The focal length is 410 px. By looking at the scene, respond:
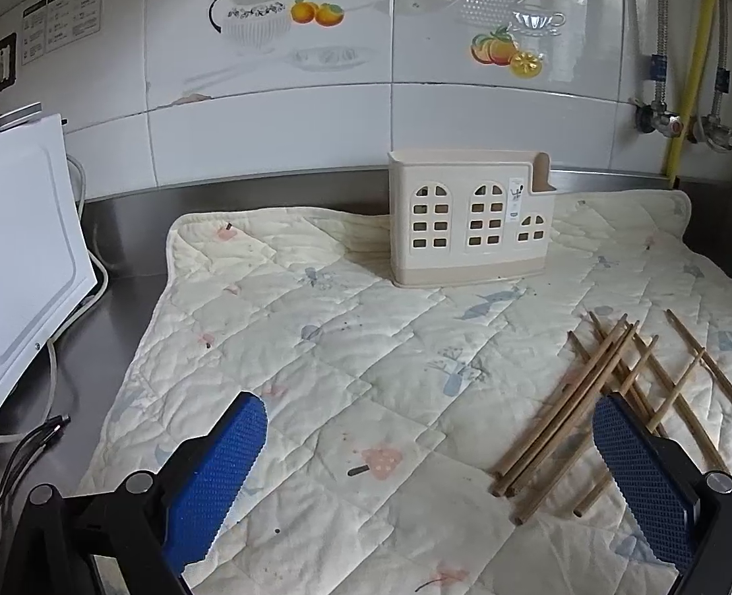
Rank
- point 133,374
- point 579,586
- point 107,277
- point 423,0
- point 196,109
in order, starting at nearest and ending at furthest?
point 579,586 → point 133,374 → point 423,0 → point 196,109 → point 107,277

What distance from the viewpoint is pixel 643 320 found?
0.363m

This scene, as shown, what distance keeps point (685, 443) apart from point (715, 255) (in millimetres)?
488

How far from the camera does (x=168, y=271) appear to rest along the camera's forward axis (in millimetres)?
503

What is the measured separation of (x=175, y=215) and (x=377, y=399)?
0.386 m

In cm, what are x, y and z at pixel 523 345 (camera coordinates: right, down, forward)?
(14.2, 4.5, 34.9)

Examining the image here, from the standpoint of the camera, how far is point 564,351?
33.7cm

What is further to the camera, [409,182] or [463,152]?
[463,152]

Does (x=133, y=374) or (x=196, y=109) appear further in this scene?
(x=196, y=109)

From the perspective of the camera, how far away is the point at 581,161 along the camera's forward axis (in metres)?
0.504

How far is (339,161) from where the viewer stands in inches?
19.73

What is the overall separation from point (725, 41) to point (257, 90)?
2.319 feet

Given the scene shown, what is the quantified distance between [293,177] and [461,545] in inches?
17.01

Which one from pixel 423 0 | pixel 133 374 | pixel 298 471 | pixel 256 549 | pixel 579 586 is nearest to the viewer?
pixel 579 586

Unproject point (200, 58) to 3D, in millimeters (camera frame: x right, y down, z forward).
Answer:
(-221, -293, 419)

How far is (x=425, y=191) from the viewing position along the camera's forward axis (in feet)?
1.308

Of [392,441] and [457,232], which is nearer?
[392,441]

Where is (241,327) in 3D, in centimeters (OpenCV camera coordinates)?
(-12.7, 3.1, 39.9)

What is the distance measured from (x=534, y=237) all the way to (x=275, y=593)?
433mm

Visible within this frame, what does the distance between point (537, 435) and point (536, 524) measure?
0.072m

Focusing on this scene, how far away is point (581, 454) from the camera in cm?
23.6

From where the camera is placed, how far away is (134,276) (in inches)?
21.46

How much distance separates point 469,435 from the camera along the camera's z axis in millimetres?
268
